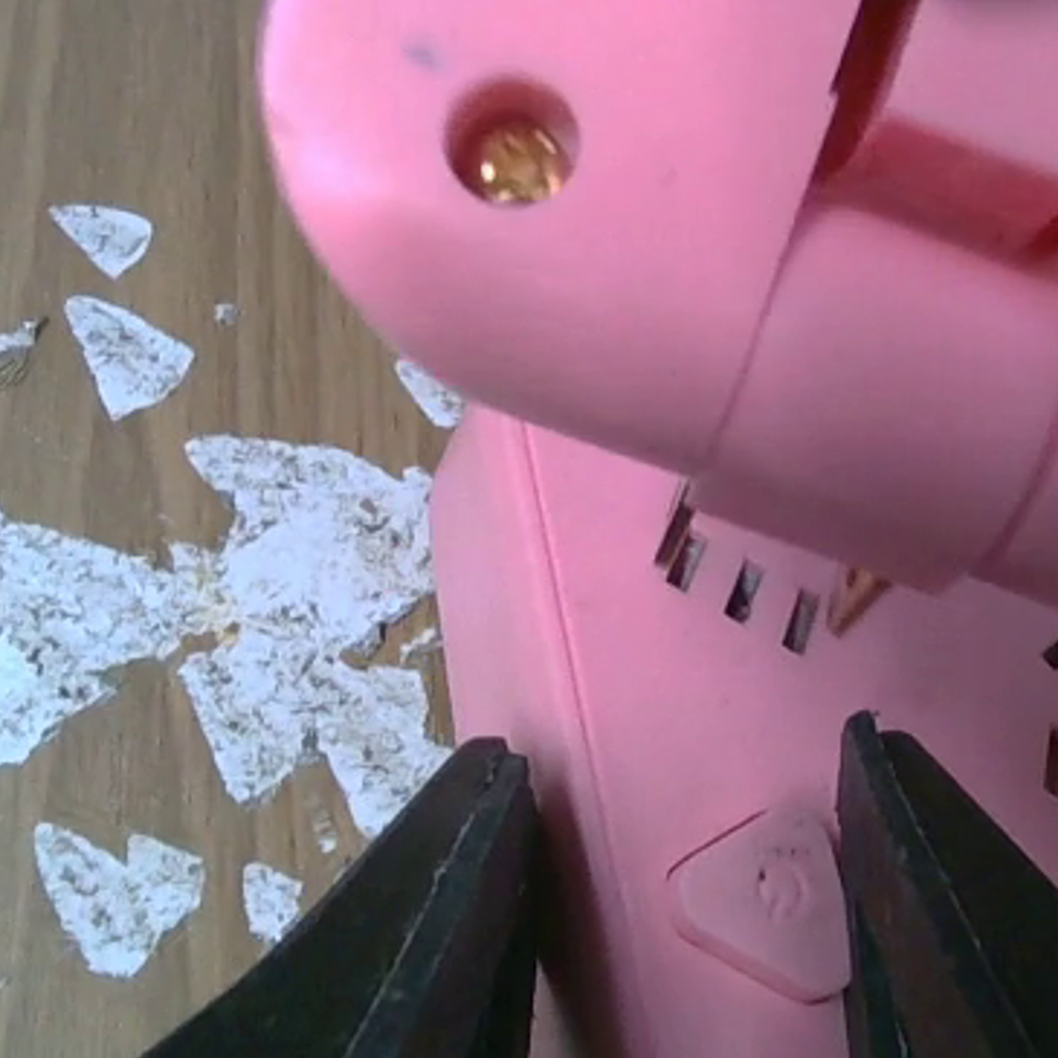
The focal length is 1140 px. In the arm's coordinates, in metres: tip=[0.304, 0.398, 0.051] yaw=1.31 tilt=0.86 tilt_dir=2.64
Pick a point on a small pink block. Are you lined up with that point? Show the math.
Small pink block: pixel (757, 900)
Where the gripper would land if lowered vertically: (688, 803)
Offset right in the picture ≈ 0.003 m
Offset up in the picture ≈ -0.007 m
Picture right, in the arm's axes = (cos(yaw), sin(yaw)) = (cos(1.31), sin(1.31)) = (0.258, 0.966)
Picture up, in the arm's axes = (-sin(yaw), cos(yaw)) = (-0.966, 0.258)
Move = offset right × picture right + offset up × picture up = 0.003 × (0.258, 0.966) + (-0.007) × (-0.966, 0.258) = (0.008, 0.001) m
New position = tip + move = (0.304, 0.398) + (0.008, 0.001) = (0.312, 0.399) m
Length of the move = √(0.008² + 0.001²) = 0.008 m
Lined up (within 0.02 m)? 0.008 < 0.02, so yes
